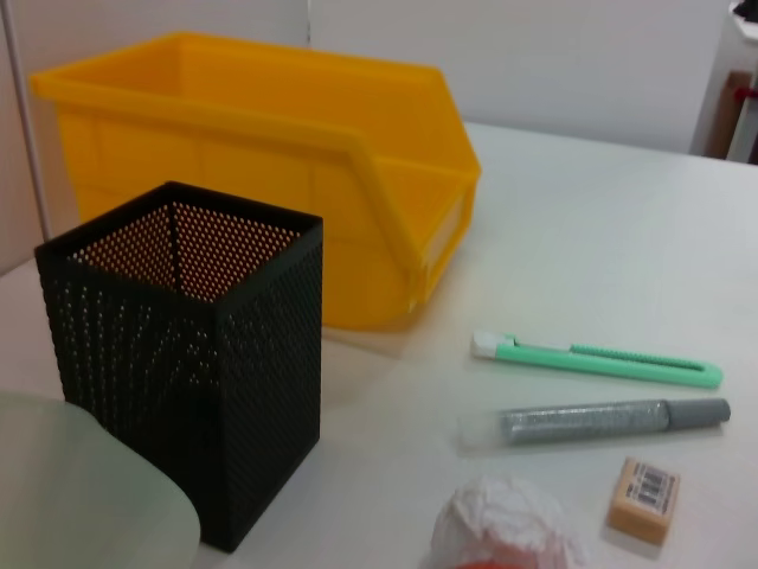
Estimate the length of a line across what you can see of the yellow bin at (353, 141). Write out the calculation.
Physical size: about 24.2 cm
Edges: (65, 151), (470, 209)
Size in pixels = sqrt((470 - 65)^2 + (209 - 151)^2) = 409 px
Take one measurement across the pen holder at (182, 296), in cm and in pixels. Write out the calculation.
Physical size: about 9.9 cm
Edges: (58, 365), (319, 368)
Size in pixels = sqrt((319 - 58)^2 + (368 - 365)^2) = 261 px
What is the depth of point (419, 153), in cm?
46.7
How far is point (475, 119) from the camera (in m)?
0.78
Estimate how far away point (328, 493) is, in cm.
30.6
